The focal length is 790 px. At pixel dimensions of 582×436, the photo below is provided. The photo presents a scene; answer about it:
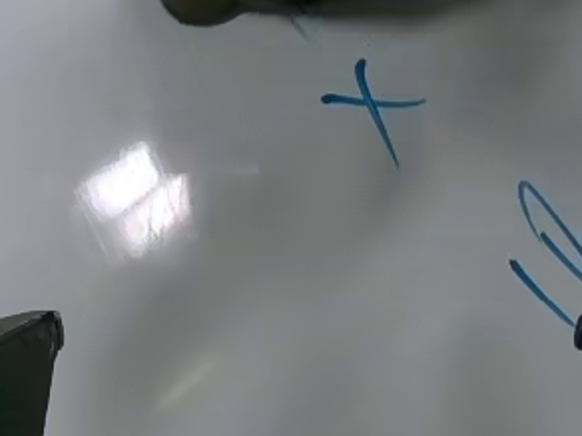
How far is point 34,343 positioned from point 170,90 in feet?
0.326

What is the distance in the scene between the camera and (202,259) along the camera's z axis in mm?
174

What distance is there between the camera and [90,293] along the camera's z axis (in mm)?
164

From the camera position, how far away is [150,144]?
0.583 ft

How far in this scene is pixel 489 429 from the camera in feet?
0.598

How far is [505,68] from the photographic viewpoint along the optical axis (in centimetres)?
20.9

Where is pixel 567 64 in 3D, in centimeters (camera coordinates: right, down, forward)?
(7.3, -4.1, 21.5)

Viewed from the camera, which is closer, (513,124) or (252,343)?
(252,343)

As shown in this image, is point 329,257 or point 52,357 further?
point 329,257

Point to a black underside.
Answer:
[202,2]

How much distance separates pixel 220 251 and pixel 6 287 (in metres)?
0.046

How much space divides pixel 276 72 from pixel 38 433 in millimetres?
118

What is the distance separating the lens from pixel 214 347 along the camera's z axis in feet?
0.554

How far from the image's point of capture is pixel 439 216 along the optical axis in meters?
0.193

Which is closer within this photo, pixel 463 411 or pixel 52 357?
pixel 52 357

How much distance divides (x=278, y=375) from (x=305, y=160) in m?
0.051

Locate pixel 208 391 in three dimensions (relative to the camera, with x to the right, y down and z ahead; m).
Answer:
(-0.018, 0.037, 0.166)

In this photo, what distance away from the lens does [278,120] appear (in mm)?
188
